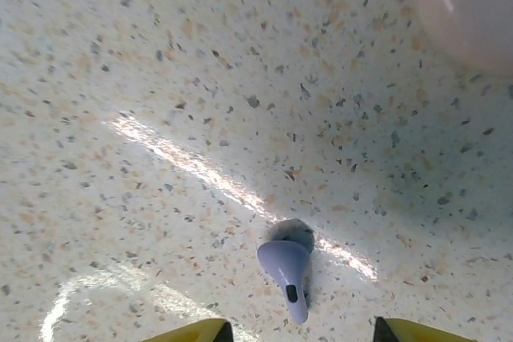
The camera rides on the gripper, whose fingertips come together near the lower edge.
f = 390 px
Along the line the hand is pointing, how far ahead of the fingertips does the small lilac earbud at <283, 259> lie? Estimated 3.0 cm.
